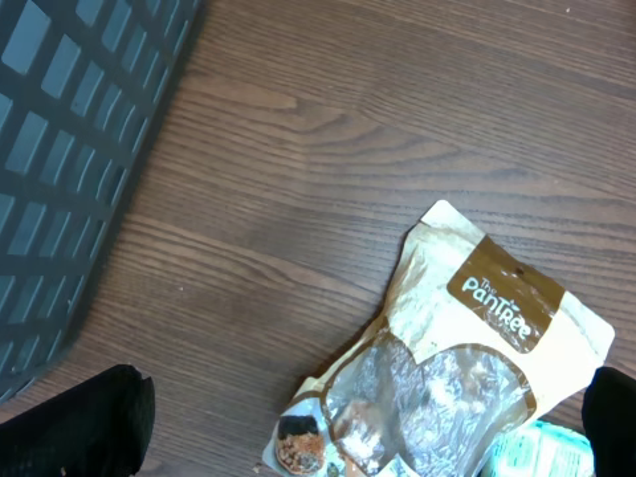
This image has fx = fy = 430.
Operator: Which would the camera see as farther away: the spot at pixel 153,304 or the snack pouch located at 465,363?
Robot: the spot at pixel 153,304
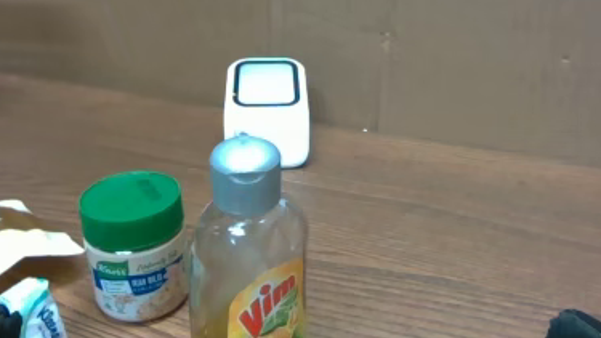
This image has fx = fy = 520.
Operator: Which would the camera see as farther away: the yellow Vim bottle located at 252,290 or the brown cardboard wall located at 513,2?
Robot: the brown cardboard wall
